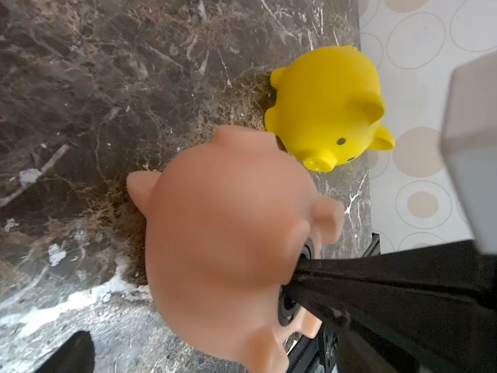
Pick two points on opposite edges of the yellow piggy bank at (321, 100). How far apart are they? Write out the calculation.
True size ≈ 10.9 cm
Edge pixels: (305, 54), (343, 163)
Size in pixels = √((343 − 305)² + (163 − 54)²) = 115 px
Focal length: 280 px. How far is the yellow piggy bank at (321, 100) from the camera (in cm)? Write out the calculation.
Distance = focal length × true size / size in pixels = 280 × 10.9 / 115 = 26.5 cm
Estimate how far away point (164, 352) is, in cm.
19.9
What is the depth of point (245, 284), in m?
0.121
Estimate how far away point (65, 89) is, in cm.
15.2
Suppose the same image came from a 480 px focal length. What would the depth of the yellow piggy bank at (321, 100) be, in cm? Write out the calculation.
Distance = focal length × true size / size in pixels = 480 × 10.9 / 115 = 45.5 cm
